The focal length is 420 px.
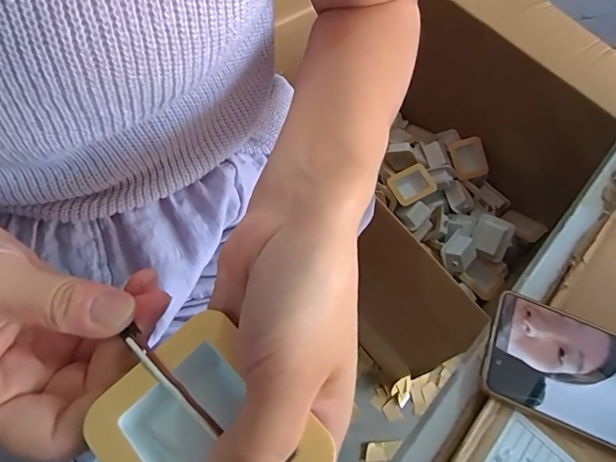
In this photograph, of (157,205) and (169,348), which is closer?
(169,348)

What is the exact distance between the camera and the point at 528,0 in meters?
0.757

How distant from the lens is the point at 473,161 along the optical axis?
83.7 cm

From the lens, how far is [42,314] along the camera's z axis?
176mm

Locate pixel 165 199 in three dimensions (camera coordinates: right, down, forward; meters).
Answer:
(-0.097, -0.022, 0.287)

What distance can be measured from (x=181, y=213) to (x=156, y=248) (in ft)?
0.089

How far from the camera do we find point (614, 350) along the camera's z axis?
11.83 inches

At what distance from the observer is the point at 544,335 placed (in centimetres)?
30.2

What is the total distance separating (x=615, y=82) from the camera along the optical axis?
66.1 centimetres

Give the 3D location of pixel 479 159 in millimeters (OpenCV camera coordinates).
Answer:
(344, -146, 832)

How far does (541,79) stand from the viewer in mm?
657

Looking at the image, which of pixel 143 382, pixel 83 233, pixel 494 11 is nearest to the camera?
pixel 143 382

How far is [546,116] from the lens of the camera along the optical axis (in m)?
0.694

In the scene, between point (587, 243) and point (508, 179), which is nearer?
point (587, 243)

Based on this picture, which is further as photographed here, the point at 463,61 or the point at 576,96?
the point at 463,61

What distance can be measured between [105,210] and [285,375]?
0.178m

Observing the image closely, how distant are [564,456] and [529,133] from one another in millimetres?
612

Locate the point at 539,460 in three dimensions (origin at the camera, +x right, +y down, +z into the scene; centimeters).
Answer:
(14.9, 14.6, 27.8)

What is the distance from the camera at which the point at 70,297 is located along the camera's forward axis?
0.179 m

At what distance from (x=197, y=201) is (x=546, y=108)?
2.124 ft

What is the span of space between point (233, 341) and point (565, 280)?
0.282 meters

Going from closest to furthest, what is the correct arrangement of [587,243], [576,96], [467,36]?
[587,243] → [576,96] → [467,36]

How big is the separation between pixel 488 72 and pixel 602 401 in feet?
2.047
